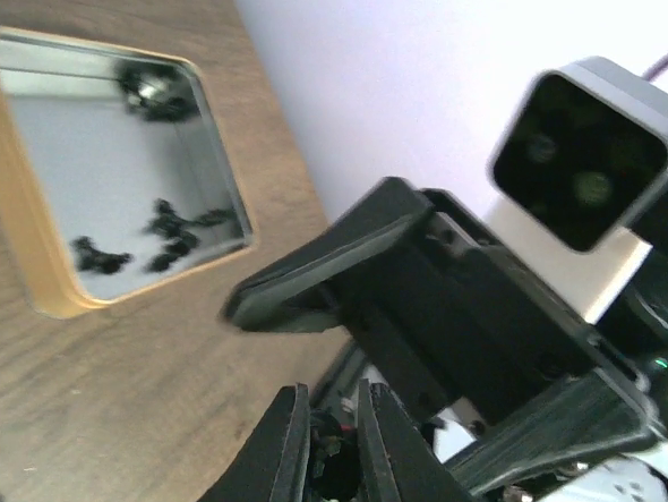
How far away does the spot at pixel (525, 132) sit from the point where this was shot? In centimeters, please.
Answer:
13.4 cm
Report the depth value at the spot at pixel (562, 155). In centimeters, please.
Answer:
12.9 cm
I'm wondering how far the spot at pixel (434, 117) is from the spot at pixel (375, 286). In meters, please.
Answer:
0.482 m
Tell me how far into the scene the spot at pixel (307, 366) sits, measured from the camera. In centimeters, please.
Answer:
53.4 cm
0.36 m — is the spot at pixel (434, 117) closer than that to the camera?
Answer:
No
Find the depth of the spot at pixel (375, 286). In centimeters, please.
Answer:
17.7 cm
